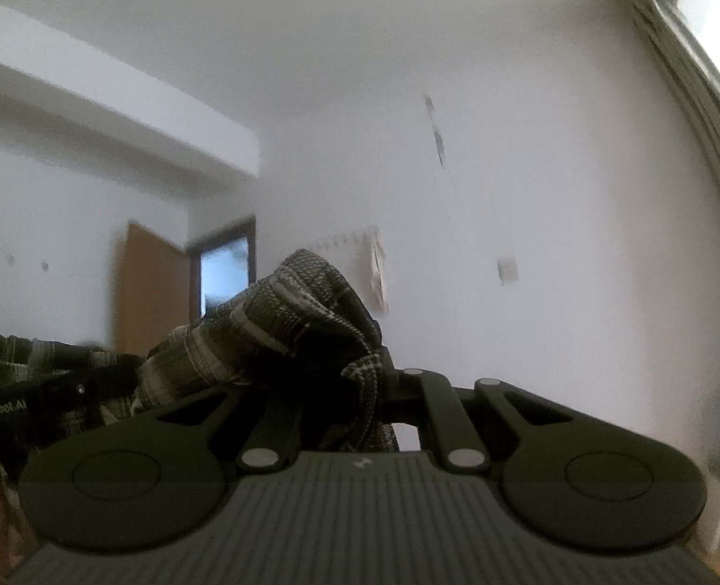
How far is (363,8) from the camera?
133.3cm

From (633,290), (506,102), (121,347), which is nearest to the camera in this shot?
(633,290)

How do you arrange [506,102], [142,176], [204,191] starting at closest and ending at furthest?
[506,102] → [142,176] → [204,191]

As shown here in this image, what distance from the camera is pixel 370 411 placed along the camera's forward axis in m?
0.090

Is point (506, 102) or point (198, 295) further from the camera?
point (198, 295)

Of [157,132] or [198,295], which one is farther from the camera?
[198,295]

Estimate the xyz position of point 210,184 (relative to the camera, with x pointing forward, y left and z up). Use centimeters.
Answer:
(272.2, 129.6, 92.2)

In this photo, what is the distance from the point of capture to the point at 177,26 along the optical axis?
1233mm

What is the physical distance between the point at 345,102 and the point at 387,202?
2.738 feet

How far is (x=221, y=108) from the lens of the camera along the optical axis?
2.017 meters

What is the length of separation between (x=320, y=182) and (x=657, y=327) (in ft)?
6.414

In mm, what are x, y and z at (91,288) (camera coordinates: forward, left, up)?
(1937, 1896, 9)

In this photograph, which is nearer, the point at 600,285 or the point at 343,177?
the point at 600,285

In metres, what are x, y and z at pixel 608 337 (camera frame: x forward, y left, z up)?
(1.155, -1.009, -0.192)

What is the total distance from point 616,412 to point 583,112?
53.80 inches

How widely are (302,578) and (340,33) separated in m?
2.046

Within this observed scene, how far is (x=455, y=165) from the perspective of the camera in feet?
5.273

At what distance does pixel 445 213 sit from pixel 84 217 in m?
2.419

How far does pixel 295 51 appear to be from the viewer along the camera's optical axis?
1.604 metres

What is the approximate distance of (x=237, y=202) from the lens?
2.472 m

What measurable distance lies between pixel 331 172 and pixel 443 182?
726 mm

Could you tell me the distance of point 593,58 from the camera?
1.203 m

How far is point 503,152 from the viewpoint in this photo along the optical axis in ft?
4.850
